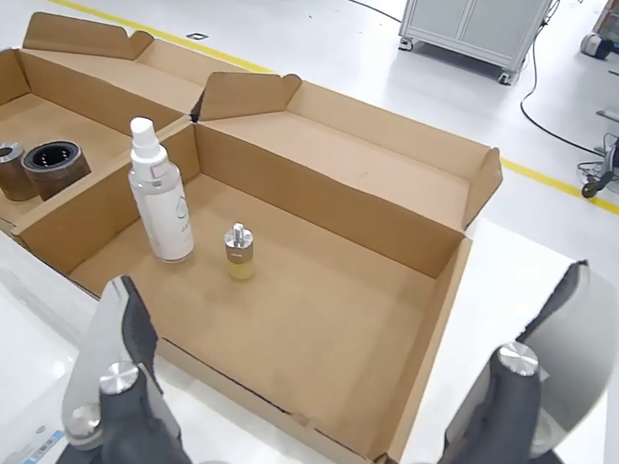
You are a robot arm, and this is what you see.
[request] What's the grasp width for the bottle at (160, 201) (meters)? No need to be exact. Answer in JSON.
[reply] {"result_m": 0.04}
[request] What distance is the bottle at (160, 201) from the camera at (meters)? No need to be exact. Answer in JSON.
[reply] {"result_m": 0.30}
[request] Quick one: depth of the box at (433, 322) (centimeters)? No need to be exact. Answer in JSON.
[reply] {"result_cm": 28}
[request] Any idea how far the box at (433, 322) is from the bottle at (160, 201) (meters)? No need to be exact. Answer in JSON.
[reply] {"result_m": 0.24}
